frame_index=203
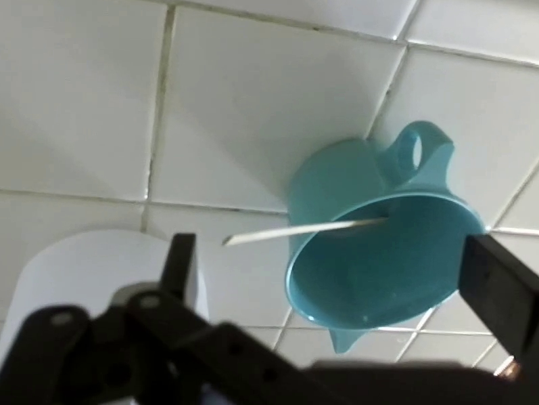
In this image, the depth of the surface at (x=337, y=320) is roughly 270mm.
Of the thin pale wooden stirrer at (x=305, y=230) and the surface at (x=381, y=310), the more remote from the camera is the surface at (x=381, y=310).
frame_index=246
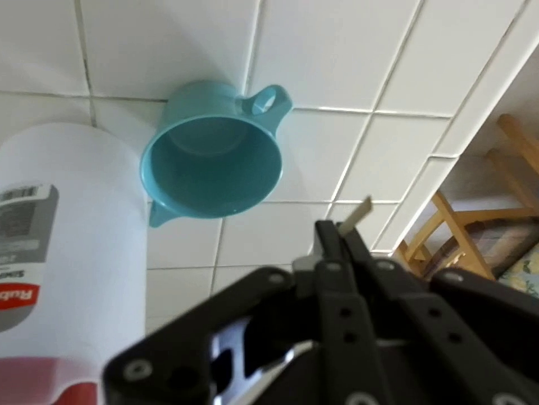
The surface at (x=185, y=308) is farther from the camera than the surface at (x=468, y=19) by 242mm.
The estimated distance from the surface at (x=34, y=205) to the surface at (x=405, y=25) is 272mm.
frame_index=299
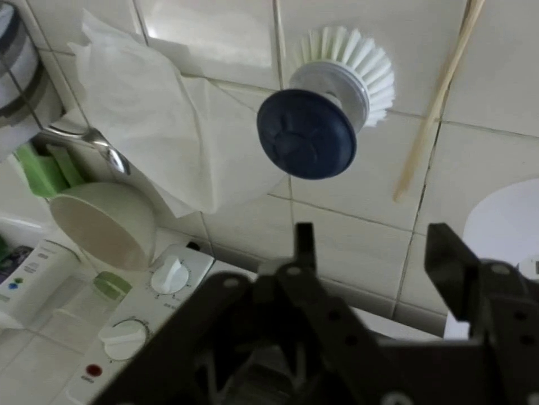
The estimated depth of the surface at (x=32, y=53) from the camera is 392mm.
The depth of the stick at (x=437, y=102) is 254mm.
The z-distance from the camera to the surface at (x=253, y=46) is 291mm.
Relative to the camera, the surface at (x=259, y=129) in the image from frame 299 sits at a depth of 242mm.
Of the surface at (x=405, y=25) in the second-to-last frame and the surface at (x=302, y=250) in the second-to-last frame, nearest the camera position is the surface at (x=405, y=25) in the second-to-last frame.
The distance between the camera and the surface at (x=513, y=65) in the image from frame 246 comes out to 333mm.
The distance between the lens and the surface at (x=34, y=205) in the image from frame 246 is 238mm.
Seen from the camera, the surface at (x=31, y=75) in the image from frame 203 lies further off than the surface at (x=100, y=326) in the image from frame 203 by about 108mm.
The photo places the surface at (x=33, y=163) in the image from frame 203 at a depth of 248mm.
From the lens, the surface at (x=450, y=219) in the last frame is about 315mm away.
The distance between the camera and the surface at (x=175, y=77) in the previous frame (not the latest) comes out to 296mm.
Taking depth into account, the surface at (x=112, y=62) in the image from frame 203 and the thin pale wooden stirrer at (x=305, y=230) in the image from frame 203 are 118mm apart.
